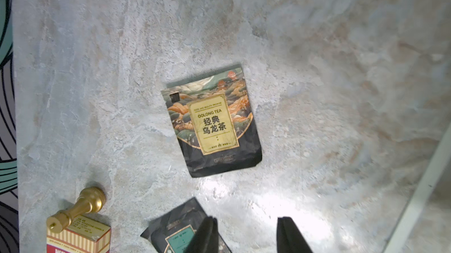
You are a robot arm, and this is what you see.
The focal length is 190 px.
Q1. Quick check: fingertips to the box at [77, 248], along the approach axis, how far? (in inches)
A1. 2.8 in

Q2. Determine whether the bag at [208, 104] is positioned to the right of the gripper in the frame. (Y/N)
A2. N

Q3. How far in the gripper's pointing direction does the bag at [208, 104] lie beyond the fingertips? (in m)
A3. 0.102 m

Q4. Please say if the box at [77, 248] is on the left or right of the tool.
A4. Left

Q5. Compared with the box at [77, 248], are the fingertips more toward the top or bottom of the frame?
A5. Top

